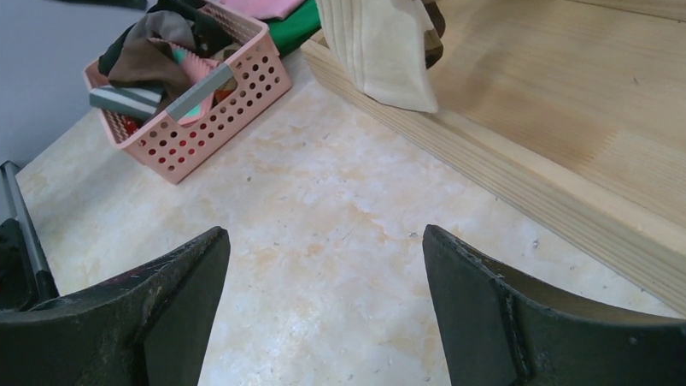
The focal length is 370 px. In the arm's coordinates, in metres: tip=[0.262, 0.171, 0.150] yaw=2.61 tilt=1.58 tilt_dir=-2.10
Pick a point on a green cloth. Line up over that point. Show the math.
Green cloth: pixel (291, 31)
Going straight down, the gripper lands at: (400, 339)
Offset right in the image ~ -0.095 m
Offset up in the image ~ 0.404 m
Image right, in the arm's axes = (cos(yaw), sin(yaw)) = (cos(2.61), sin(2.61)) = (-0.862, 0.507)
Image up, in the arm's axes = (-sin(yaw), cos(yaw)) = (-0.507, -0.862)
Move = offset right * image right + offset up * image up = -0.095 * (-0.862, 0.507) + 0.404 * (-0.507, -0.862) = (-0.123, -0.396) m
Goal = tip + move = (0.262, 0.171) + (-0.123, -0.396) = (0.139, -0.225) m
Length of the move = sqrt((-0.123)**2 + (-0.396)**2) = 0.415 m
Lined up already (within 0.02 m)? 0.415 >= 0.02, so no
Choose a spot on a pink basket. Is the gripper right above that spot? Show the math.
Pink basket: pixel (171, 146)
Going straight down, the gripper lands at: (400, 339)
Offset right in the image ~ -0.221 m
Offset up in the image ~ 0.214 m
Image right, in the arm's axes = (cos(yaw), sin(yaw)) = (cos(2.61), sin(2.61)) = (-0.862, 0.507)
Image up, in the arm's axes = (-sin(yaw), cos(yaw)) = (-0.507, -0.862)
Move = offset right * image right + offset up * image up = -0.221 * (-0.862, 0.507) + 0.214 * (-0.507, -0.862) = (0.082, -0.297) m
Goal = tip + move = (0.262, 0.171) + (0.082, -0.297) = (0.344, -0.126) m
Length of the move = sqrt(0.082**2 + (-0.297)**2) = 0.308 m
Lined up (within 0.02 m)? 0.308 >= 0.02, so no
